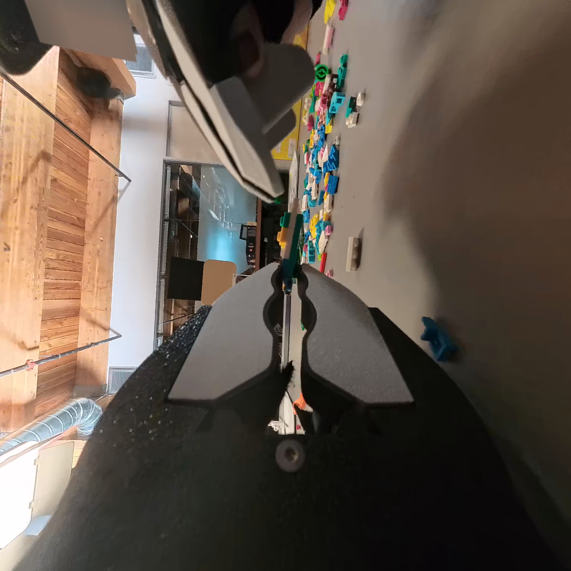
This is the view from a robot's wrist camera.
Is the point at (44, 367) nearer to the camera than the block at (292, 241), or the other way round? -> the block at (292, 241)
What depth does the camera see the point at (330, 378) at? -> 0.2 feet
Check the photo: how much farther is the point at (88, 212) than the point at (37, 151)? -> 3.8 feet
Let me know the depth of the point at (221, 268). -> 5.9 feet
Find the distance between the point at (276, 136) and the camera. -> 0.5 feet
Does the point at (34, 94) fall at a range of less than 19 feet from the camera? (Y/N) -> Y
